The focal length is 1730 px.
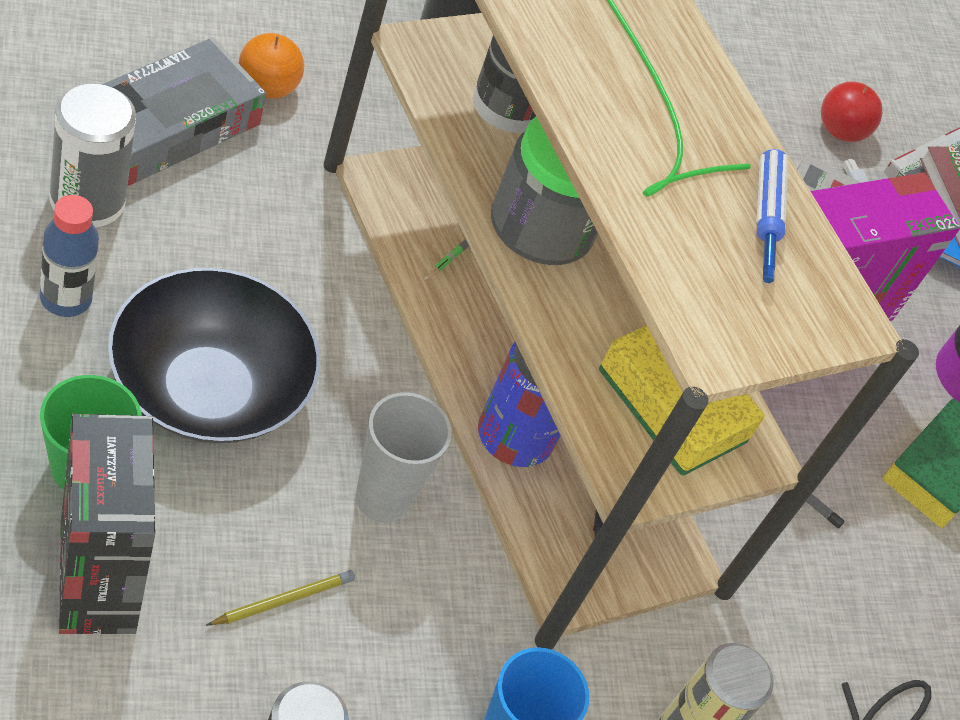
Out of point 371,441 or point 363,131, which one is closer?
point 371,441

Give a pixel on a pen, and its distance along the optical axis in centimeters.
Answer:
[284,598], 135.5 centimeters

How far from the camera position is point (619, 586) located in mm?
1435

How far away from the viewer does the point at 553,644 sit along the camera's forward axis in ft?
4.551

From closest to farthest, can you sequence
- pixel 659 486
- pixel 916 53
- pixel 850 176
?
pixel 659 486, pixel 850 176, pixel 916 53

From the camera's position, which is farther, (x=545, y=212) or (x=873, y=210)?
(x=873, y=210)

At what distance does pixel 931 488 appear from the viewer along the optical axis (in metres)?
1.548

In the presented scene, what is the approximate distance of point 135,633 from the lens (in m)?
1.316

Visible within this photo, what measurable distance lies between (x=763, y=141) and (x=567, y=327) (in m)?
0.211

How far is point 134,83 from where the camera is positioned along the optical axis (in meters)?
1.576

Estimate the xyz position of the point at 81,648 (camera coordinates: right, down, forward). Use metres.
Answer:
(-0.300, 0.217, 1.300)

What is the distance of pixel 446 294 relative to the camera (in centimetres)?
156.9

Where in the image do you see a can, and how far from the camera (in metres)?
(93, 149), 1.438 metres

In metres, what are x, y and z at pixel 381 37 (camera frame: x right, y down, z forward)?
(-0.085, -0.278, 1.488)

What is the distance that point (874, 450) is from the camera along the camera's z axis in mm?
1601

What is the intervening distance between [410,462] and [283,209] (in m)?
0.361

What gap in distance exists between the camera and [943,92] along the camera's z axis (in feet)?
6.306

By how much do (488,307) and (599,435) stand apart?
0.303 metres

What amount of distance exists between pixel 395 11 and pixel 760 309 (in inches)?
29.19
